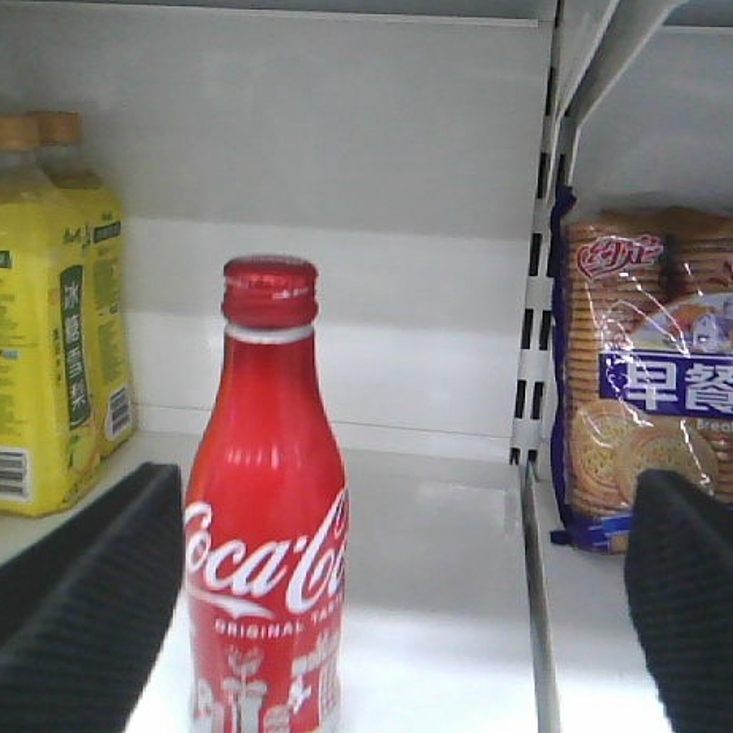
Is the yellow label closer to the camera or farther from it than the Coca-Cola bottle?

Farther.

quick one: in the image, would the Coca-Cola bottle go down or up to get to the yellow label?

Up.

Someone wants to drag the Coca-Cola bottle to the yellow label. Do they drag it right or left in the picture?

Left.

